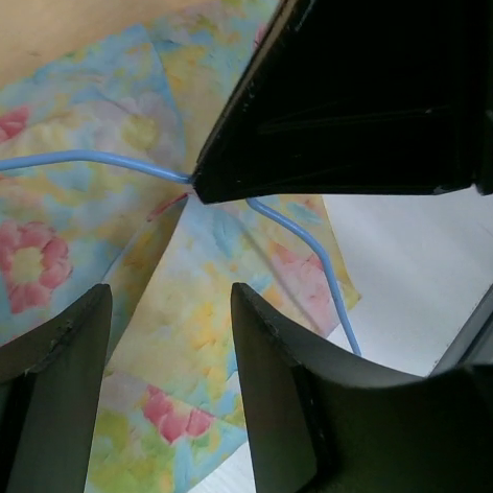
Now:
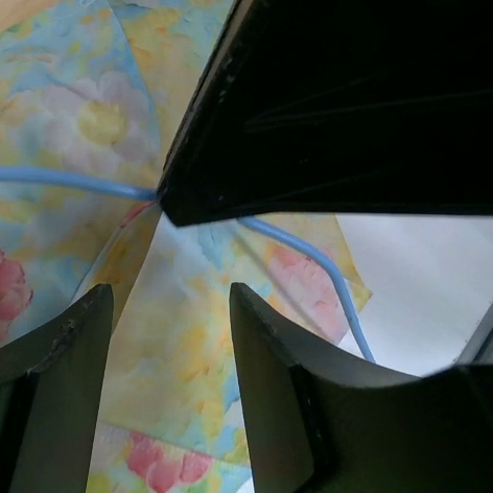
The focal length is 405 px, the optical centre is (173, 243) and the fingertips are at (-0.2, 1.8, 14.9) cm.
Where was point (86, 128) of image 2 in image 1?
[127, 136]
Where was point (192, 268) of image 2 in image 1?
[206, 255]
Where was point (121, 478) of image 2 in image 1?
[138, 423]
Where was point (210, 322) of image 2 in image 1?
[218, 302]
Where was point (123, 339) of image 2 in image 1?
[147, 307]
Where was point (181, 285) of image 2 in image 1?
[196, 268]
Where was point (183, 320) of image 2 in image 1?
[196, 298]
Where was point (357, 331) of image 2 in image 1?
[347, 326]
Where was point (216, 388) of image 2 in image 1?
[221, 357]
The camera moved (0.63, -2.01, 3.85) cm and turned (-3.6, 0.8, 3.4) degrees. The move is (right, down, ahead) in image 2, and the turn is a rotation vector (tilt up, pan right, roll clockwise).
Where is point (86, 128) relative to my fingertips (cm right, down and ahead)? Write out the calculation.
In image 1: (127, 136)
Lens distortion: small
Corrected for the turn = (127, 136) rotated by (3.6, -0.8, -3.4) degrees = (113, 111)
Parallax in x = 113 − 86 = 27 px
Pixels from centre = 113 − 173 = -60 px
Depth = (focal length × move right − pixels from centre × move ahead) ÷ parallax = (405 × 0.63 − (-60) × 3.85) ÷ 27 = (255.15 − (-231)) ÷ 27 = 486.15 ÷ 27 = 18.0 cm
Right of the camera = (x − centre x) × depth ÷ focal length = (86 − 173) × 18.0 ÷ 405 = -3.9 cm
Down from the camera = (y − centre y) × depth ÷ focal length = (128 − 243) × 18.0 ÷ 405 = -5.1 cm
From the fingertips = (right, down, depth) − fingertips = (-3.9, -5.1, 18.0) − (-0.2, 1.8, 14.9) = (-3.7, -6.9, 3.1) cm
Between the fingers? no
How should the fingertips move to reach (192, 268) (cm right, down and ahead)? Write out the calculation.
In image 1: (206, 255)
Lens distortion: small
Corrected for the turn = (206, 255) rotated by (3.6, -0.8, -3.4) degrees = (200, 228)
Parallax in y = 228 − 268 = -40 px
Pixels from centre = 228 − 243 = -15 px
Depth = (focal length × move down − pixels from centre × move ahead) ÷ parallax = (405 × (-2.01) − (-15) × 3.85) ÷ (-40) = (-814.05 − (-57.75)) ÷ (-40) = -756.3 ÷ (-40) = 18.9 cm
Right of the camera = (x − centre x) × depth ÷ focal length = (192 − 173) × 18.9 ÷ 405 = 0.9 cm
Down from the camera = (y − centre y) × depth ÷ focal length = (268 − 243) × 18.9 ÷ 405 = 1.2 cm
From the fingertips = (right, down, depth) − fingertips = (0.9, 1.2, 18.9) − (-0.2, 1.8, 14.9) = (1.1, -0.6, 4.0) cm
Between the fingers? no
